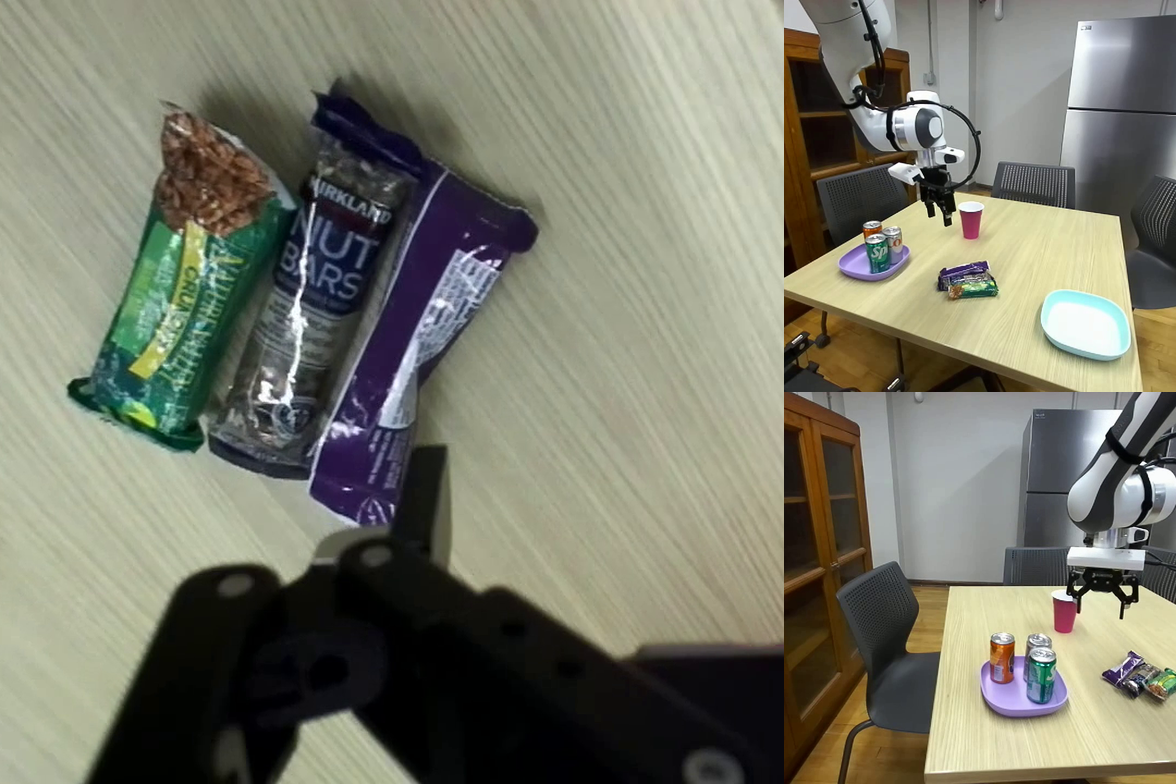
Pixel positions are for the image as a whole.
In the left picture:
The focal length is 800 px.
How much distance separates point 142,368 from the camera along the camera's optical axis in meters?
0.31

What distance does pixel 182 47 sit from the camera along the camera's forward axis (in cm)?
28.8

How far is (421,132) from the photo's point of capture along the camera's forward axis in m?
0.28

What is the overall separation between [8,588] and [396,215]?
268mm

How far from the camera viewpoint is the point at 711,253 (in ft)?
0.91

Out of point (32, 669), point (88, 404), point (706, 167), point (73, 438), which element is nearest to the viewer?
point (706, 167)

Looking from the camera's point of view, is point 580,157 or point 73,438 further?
point 73,438

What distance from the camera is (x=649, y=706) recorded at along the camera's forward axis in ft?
0.25

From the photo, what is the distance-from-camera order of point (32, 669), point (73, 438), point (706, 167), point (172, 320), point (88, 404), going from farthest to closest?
point (32, 669)
point (73, 438)
point (88, 404)
point (172, 320)
point (706, 167)

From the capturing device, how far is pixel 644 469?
1.041 feet

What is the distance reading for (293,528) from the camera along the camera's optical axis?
362 millimetres

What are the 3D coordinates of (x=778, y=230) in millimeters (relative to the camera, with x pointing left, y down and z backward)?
(-138, -58, -270)

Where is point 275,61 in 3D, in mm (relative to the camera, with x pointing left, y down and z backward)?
(39, -113, -283)

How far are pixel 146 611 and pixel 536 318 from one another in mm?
234

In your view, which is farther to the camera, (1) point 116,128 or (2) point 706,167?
(1) point 116,128

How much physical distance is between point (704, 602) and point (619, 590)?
0.04m

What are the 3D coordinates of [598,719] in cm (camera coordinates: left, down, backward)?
(-2.0, 3.2, -7.5)

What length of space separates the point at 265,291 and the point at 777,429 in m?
0.20

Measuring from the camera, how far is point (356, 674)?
0.393ft

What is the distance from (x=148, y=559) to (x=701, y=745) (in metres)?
0.34

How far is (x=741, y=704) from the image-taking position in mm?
84

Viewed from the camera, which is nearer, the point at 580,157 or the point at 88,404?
the point at 580,157

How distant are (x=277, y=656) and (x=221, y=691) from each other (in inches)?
0.82
